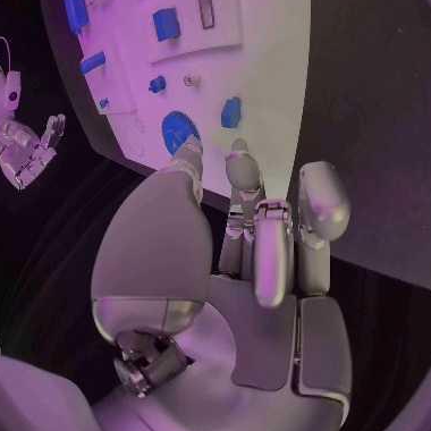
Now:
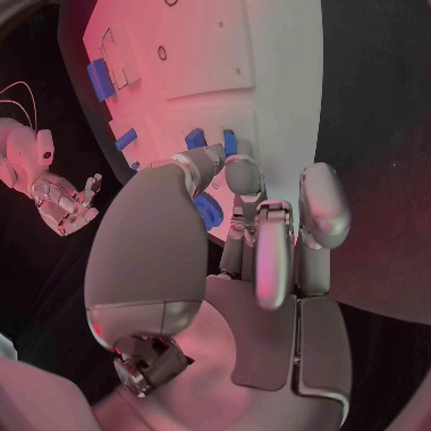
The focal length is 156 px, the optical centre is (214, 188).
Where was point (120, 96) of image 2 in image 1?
[93, 21]
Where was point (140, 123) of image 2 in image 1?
[110, 42]
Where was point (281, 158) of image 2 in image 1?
[269, 17]
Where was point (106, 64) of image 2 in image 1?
out of view
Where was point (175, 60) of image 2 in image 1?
out of view
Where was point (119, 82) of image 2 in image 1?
out of view
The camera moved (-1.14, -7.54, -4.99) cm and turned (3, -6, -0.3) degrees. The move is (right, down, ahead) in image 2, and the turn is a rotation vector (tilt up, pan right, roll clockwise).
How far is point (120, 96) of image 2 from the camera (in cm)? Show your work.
Match in image 1: (93, 21)
Lens distortion: too large to triangulate
Depth ≈ 22.7 cm
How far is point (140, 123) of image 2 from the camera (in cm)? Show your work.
Match in image 1: (110, 42)
Lens distortion: too large to triangulate
Depth ≈ 23.2 cm
